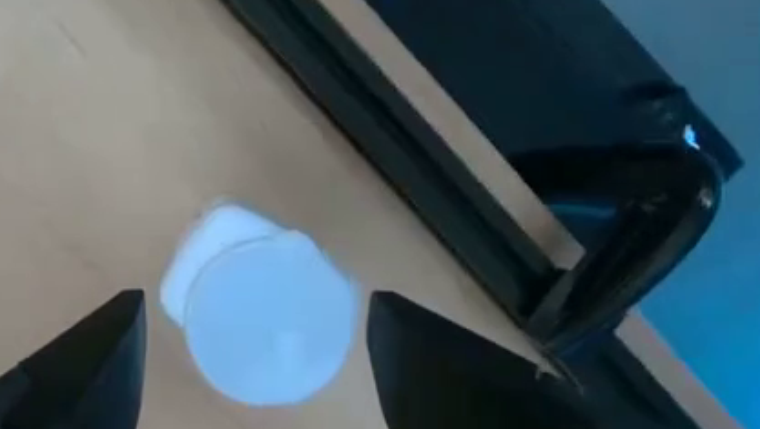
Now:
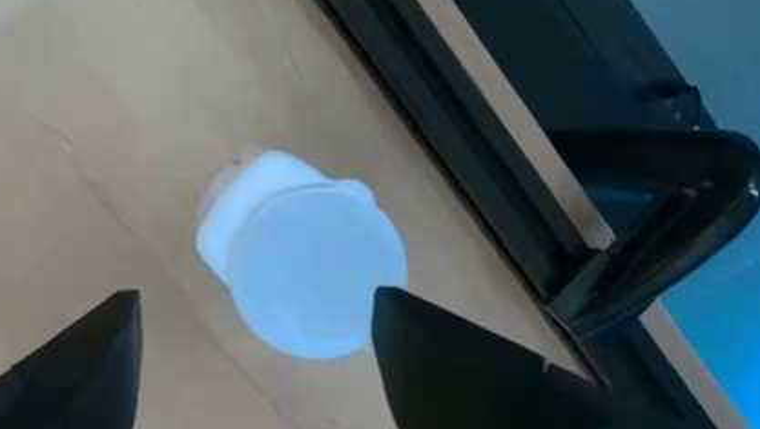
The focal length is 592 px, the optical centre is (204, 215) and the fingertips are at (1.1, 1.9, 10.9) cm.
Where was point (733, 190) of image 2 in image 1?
[685, 204]
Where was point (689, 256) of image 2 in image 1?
[653, 269]
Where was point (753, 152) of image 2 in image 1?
[702, 167]
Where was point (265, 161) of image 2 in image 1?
[217, 217]
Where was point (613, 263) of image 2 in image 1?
[580, 282]
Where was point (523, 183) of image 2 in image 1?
[485, 212]
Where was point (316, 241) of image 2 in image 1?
[266, 292]
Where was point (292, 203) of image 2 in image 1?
[238, 257]
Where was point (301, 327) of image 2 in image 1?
[265, 370]
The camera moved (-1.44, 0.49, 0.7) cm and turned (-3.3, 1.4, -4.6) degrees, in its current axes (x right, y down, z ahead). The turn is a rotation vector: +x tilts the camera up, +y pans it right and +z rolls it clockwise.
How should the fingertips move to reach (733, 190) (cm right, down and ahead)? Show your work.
Match in image 1: (685, 204)
Lens distortion: small
Corrected for the turn = (685, 204) rotated by (3.3, -1.4, 4.6) degrees = (663, 208)
Disparity in x = 663 - 733 = -70 px
Pixels from centre = 663 - 204 = 459 px
Depth = (focal length * move right - pixels from centre * move ahead) / disparity = (592 * (-1.44) - 459 * 0.7) / (-70) = (-852.48 - 321.3) / (-70) = -1173.78 / (-70) = 16.8 cm
Right of the camera: about 15.3 cm
Down from the camera: about -0.7 cm
Offset = (right, down, depth) - fingertips = (15.3, -0.7, 16.8) - (1.1, 1.9, 10.9) = (14.2, -2.6, 5.9) cm
Between the fingers? no
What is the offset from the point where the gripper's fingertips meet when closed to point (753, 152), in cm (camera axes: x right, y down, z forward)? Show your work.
Match in image 1: (702, 167)
Lens distortion: small
Corrected for the turn = (702, 167) rotated by (3.3, -1.4, 4.6) degrees = (683, 173)
Disparity in x = 683 - 753 = -70 px
Pixels from centre = 683 - 204 = 479 px
Depth = (focal length * move right - pixels from centre * move ahead) / disparity = (592 * (-1.44) - 479 * 0.7) / (-70) = (-852.48 - 335.3) / (-70) = -1187.78 / (-70) = 17.0 cm
Right of the camera: about 16.0 cm
Down from the camera: about -1.8 cm
Offset = (right, down, depth) - fingertips = (16.0, -1.8, 17.0) - (1.1, 1.9, 10.9) = (14.9, -3.7, 6.1) cm
Between the fingers? no
